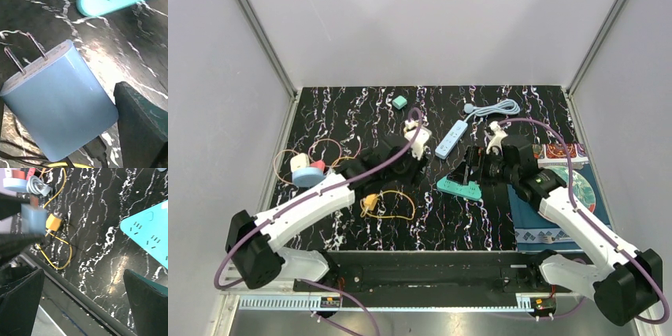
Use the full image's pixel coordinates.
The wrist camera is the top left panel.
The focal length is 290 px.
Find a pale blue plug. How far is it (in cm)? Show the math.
Position in the image: (60, 107)
Edges: (16, 116), (88, 68)
Size in the image = √((88 − 16)² + (116 − 68)²) = 87 px
Physical size ≈ 3.9 cm
Distance from the camera = focal length × physical size / size in the image = 290 × 3.9 / 87 = 13.0 cm
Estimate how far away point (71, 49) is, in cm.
12.9
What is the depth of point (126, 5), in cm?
30.3
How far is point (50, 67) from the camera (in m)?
0.127
